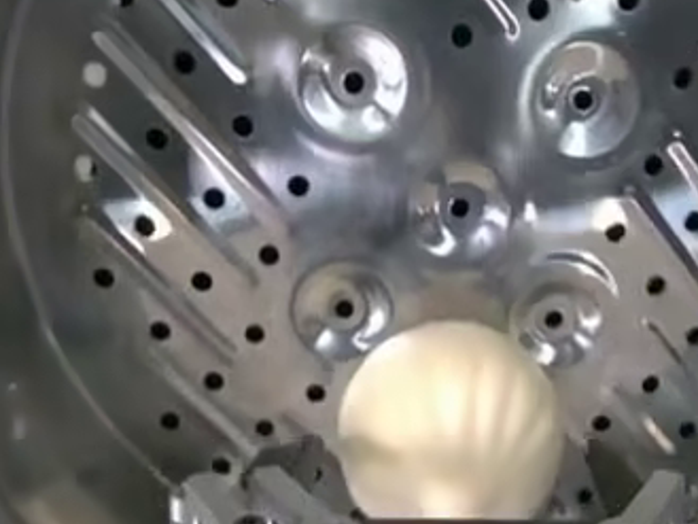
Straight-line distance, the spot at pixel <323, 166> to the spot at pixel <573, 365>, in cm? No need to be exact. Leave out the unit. 11
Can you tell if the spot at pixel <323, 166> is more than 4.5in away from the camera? Yes
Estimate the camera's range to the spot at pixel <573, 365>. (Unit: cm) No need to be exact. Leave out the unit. 24
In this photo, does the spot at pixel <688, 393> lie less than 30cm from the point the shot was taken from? Yes
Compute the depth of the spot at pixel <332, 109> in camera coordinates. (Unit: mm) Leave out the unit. 225
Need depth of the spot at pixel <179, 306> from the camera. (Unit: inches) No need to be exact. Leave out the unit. 10
